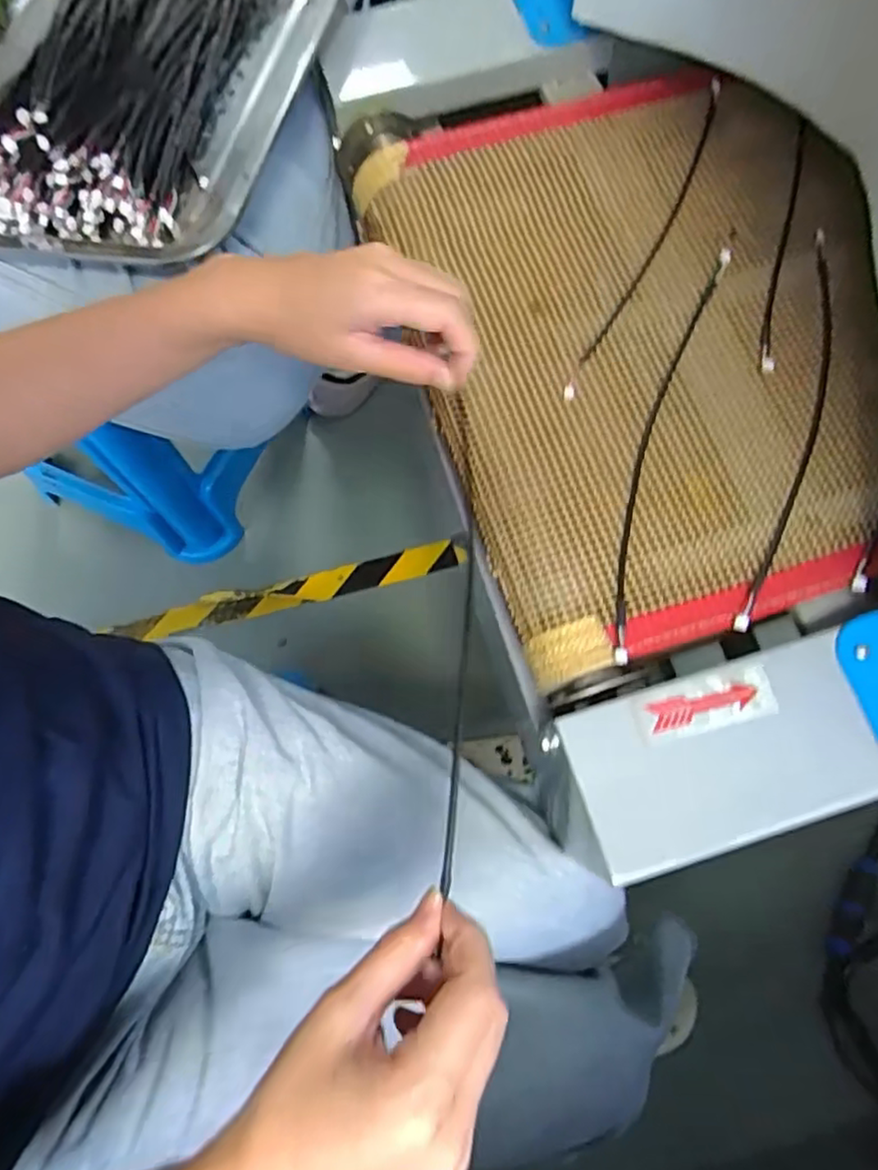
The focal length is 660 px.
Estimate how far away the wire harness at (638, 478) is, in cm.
39.3
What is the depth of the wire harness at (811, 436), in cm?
39.5
